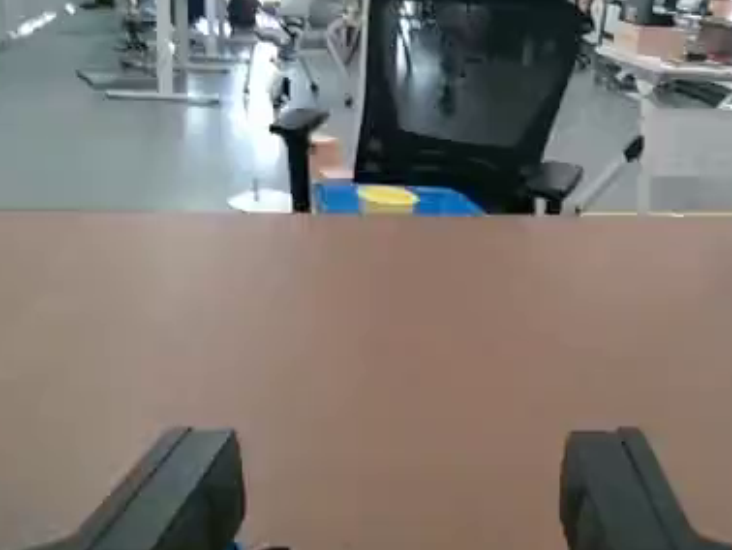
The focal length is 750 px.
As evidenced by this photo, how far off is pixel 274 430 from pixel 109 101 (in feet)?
15.126

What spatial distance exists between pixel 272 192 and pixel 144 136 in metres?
1.329

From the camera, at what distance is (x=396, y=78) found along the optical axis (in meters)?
1.742

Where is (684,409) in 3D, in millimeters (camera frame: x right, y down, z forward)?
(236, 100, 540)

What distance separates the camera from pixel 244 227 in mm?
824

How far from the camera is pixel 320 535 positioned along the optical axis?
1.403 feet

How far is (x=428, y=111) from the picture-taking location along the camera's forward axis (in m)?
1.727

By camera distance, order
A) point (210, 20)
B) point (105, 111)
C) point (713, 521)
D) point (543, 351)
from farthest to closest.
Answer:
1. point (210, 20)
2. point (105, 111)
3. point (543, 351)
4. point (713, 521)

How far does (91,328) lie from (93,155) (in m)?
3.312

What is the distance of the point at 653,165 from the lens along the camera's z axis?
2.603m

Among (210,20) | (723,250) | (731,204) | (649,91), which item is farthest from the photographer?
(210,20)

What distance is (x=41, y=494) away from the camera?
0.453 metres

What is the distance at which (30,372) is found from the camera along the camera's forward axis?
1.844 feet

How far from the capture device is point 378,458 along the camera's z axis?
48.8cm

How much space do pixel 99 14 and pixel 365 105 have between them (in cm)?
651.9

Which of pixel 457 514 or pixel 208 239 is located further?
pixel 208 239

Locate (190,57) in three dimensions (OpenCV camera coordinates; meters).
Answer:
(-1.364, -1.717, 5.944)

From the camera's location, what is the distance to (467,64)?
167.3 centimetres

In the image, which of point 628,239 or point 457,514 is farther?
point 628,239

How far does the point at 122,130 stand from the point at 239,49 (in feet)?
8.226

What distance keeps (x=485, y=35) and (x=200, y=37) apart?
16.335 feet

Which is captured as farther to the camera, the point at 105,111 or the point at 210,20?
the point at 210,20

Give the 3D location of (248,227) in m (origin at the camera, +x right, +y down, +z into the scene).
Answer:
(-0.124, -0.053, 0.825)
